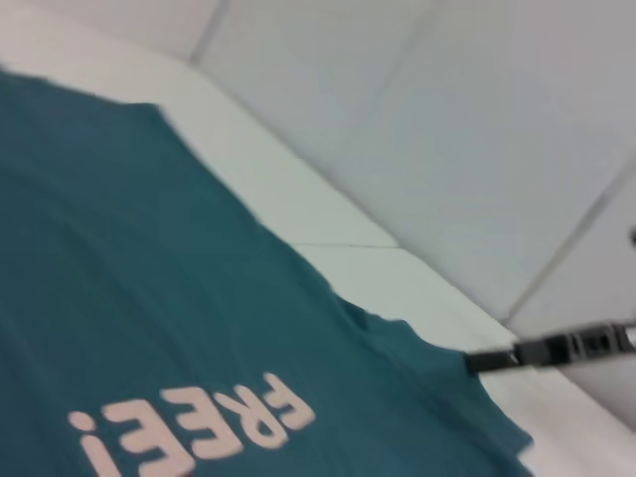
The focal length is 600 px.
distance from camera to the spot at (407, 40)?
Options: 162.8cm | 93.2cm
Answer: 93.2cm
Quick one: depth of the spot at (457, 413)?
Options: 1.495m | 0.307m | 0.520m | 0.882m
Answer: 0.520m
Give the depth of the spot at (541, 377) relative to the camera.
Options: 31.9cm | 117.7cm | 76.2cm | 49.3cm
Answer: 76.2cm
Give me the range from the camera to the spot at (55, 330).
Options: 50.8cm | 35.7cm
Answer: 35.7cm
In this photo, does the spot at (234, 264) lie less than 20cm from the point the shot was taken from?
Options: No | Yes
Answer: No
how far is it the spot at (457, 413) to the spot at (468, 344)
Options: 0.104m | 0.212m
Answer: 0.212m
